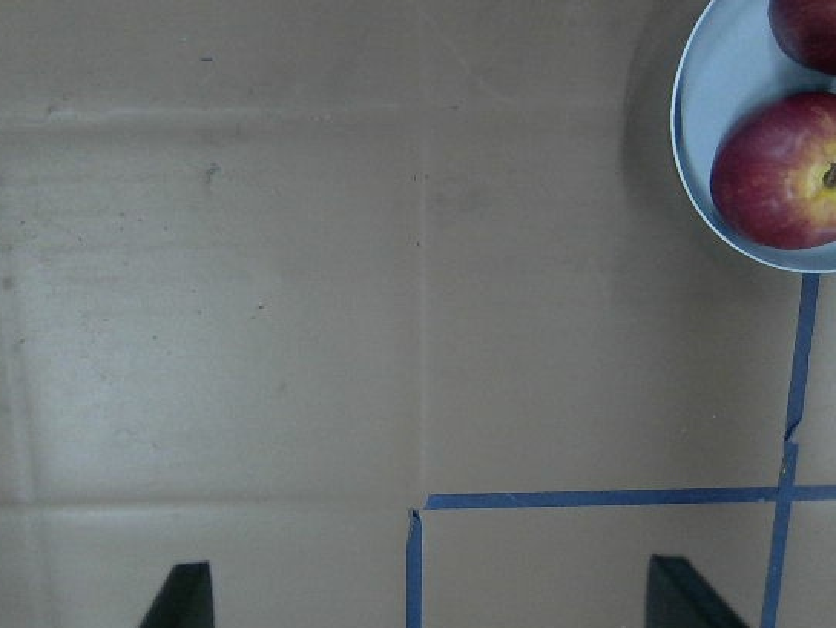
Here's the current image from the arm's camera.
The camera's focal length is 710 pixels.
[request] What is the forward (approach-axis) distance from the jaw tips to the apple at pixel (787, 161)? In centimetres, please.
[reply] 19.3cm.
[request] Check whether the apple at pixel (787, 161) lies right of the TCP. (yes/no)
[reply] Yes.
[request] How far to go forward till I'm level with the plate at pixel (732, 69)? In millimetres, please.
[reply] 246mm.
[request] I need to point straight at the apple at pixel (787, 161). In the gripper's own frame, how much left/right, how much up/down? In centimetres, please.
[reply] Right 18.8cm / up 11.7cm.
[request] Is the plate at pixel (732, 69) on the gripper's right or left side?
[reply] Right.
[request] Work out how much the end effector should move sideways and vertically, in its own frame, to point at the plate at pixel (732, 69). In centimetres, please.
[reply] Right 18.5cm / up 17.4cm.
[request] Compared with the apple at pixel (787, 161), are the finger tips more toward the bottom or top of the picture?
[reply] Bottom.
